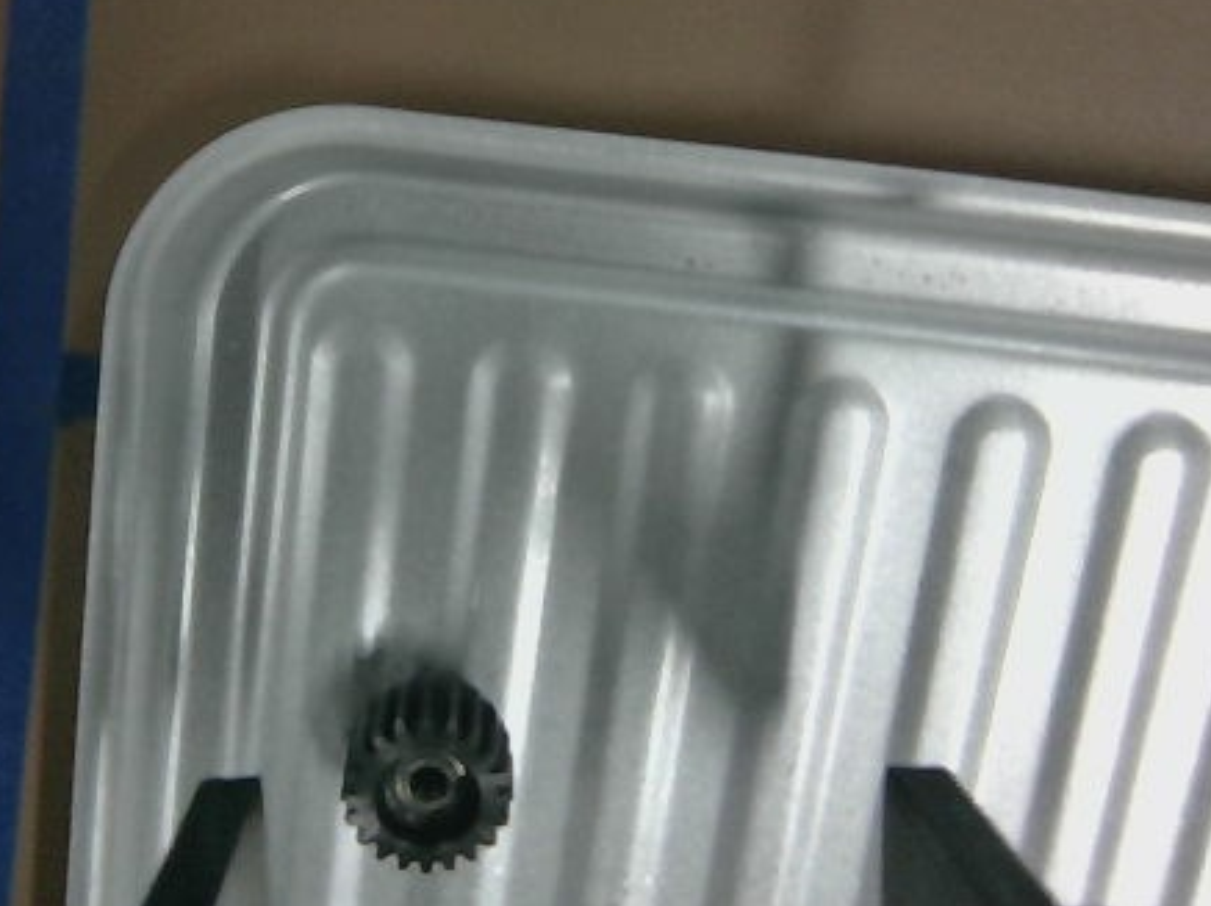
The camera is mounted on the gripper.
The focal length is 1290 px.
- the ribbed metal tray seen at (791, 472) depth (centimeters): 16.4
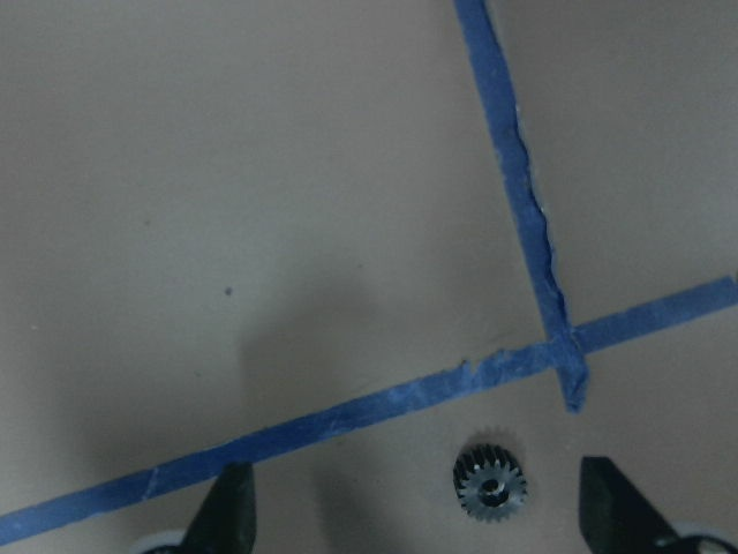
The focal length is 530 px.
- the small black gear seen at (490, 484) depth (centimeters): 17.1
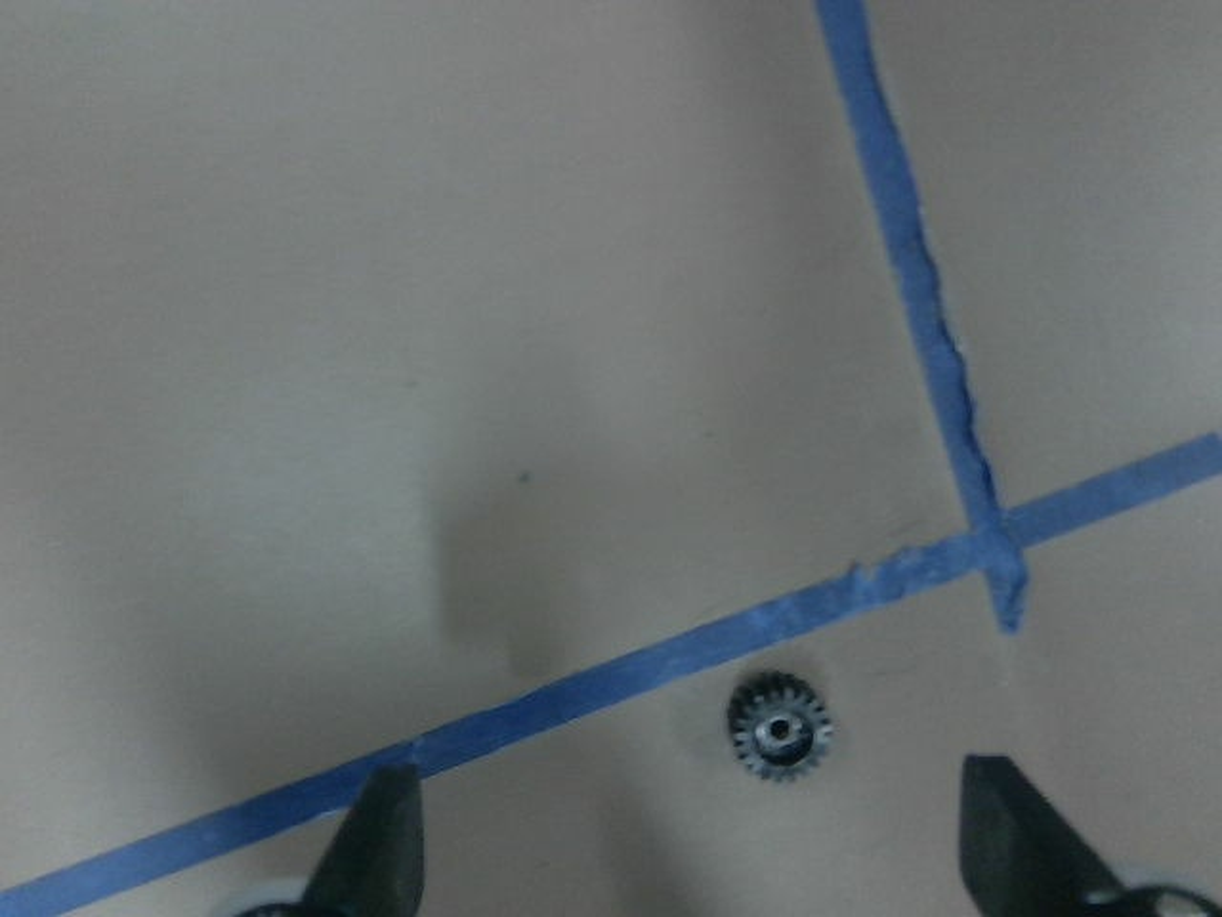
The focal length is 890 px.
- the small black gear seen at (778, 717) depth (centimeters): 20.0
